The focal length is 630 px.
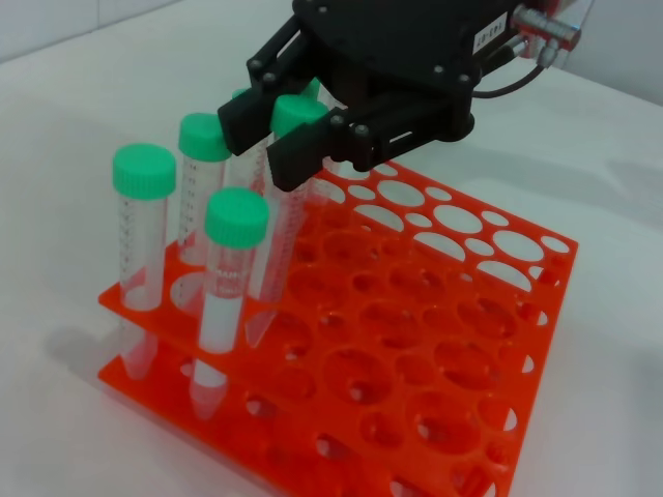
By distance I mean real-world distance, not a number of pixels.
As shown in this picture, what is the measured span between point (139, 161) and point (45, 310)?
0.132 metres

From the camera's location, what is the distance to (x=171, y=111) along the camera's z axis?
486 mm

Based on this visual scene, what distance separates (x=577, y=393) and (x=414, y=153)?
0.251 meters

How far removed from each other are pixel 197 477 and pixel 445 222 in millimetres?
271

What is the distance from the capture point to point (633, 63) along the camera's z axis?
0.803m

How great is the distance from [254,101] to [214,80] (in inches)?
13.10

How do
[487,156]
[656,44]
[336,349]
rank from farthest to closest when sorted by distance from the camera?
1. [656,44]
2. [487,156]
3. [336,349]

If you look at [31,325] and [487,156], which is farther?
[487,156]

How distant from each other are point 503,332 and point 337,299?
8.0 centimetres

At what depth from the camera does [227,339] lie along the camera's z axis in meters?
0.232

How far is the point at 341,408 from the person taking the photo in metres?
0.226

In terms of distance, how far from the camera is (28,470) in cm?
23.9

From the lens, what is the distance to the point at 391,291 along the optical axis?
28.7 cm

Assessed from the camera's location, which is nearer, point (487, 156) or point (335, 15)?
point (335, 15)

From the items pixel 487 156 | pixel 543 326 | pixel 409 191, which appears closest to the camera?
pixel 543 326

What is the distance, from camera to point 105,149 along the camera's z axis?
422 mm

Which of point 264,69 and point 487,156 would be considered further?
point 487,156

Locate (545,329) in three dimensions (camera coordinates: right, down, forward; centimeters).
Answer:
(10.0, 3.6, 28.8)

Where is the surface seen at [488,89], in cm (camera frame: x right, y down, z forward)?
(17.6, -17.4, 68.2)

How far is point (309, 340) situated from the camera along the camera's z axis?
255 mm

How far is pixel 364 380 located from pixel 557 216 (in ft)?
1.003

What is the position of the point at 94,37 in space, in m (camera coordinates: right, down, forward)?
(-0.200, -0.186, 0.554)

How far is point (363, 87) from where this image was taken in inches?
9.06
